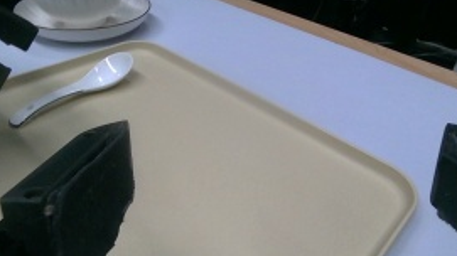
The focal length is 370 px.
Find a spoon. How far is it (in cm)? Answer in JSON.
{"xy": [86, 80], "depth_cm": 38.5}
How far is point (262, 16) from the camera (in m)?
0.633
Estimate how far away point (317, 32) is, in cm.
59.1
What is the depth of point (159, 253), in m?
0.235
